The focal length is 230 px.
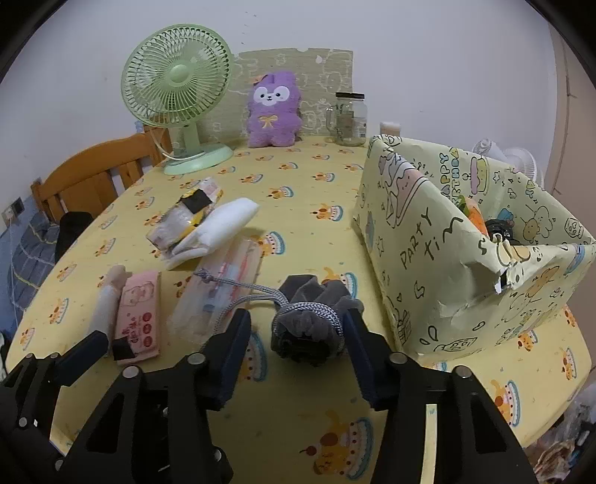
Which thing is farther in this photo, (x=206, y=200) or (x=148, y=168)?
(x=148, y=168)

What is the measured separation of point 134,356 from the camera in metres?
0.122

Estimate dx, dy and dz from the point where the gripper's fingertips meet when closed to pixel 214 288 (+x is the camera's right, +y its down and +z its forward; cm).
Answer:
(-5.8, -1.4, 2.3)

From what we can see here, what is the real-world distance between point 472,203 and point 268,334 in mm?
195

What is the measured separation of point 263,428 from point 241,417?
0.014 m

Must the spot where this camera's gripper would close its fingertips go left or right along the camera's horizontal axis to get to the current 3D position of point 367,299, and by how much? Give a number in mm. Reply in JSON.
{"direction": "right", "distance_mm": 52}

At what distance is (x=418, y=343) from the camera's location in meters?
0.095

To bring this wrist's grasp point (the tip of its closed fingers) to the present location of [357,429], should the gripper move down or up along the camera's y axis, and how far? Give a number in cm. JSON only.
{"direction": "down", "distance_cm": 5.7}

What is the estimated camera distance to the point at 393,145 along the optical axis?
16.3 centimetres

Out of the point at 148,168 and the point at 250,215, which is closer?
the point at 250,215

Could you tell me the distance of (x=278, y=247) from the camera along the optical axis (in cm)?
21.5

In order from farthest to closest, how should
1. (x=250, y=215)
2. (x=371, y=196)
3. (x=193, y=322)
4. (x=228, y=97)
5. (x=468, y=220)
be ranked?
(x=228, y=97) > (x=250, y=215) > (x=371, y=196) > (x=193, y=322) > (x=468, y=220)

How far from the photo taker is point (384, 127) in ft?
1.564

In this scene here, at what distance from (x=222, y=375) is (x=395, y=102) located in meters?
0.740

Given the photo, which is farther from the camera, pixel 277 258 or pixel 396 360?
pixel 277 258

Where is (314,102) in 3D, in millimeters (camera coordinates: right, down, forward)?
(51, -429, 537)

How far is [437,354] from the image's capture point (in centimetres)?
9.7

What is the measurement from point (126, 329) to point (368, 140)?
26.90 inches

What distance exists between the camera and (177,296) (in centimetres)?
17.2

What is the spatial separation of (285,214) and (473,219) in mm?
194

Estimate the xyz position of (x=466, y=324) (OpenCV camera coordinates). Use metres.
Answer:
(0.071, 0.028, 0.073)

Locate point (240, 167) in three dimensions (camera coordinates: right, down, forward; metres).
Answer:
(-0.107, -0.170, 0.408)

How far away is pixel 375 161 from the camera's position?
0.151 m

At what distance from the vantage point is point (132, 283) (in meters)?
0.171

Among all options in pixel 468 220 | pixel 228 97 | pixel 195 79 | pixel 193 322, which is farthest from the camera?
pixel 228 97

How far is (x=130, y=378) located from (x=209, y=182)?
0.184m

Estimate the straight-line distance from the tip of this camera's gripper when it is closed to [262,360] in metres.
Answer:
0.036
